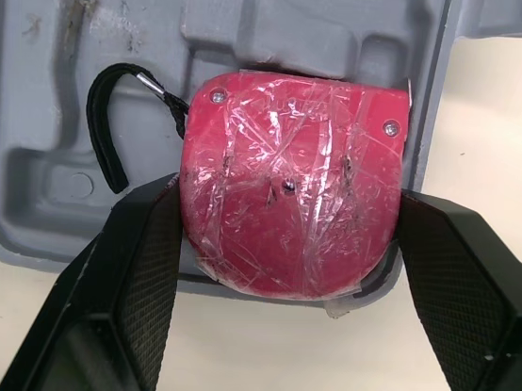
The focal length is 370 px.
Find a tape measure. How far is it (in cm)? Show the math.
Location: (292, 212)
Endpoints: (229, 285), (252, 72)
Size in pixels = sqrt((252 - 229)**2 + (285 - 72)**2) = 214 px
Actual size ~ 5.5 cm
Distance = focal length * actual size / size in pixels = 370 * 5.5 / 214 = 9.5 cm
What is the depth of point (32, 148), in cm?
10.1
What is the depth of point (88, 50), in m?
0.104
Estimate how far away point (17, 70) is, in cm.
9.7
